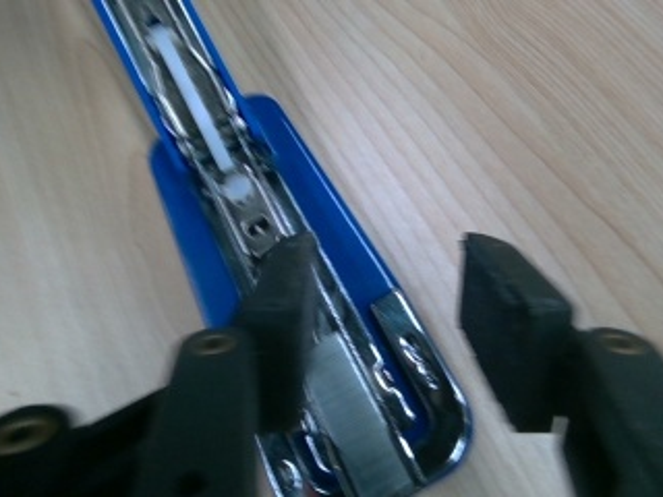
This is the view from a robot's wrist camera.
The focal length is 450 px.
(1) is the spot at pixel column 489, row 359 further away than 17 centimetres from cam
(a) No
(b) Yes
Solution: a
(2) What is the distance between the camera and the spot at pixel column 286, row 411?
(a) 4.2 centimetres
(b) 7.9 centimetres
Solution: b
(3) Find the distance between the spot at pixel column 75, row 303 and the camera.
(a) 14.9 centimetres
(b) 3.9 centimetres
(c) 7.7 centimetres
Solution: a
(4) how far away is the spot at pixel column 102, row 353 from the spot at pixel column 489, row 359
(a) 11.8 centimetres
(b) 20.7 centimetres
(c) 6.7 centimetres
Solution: a
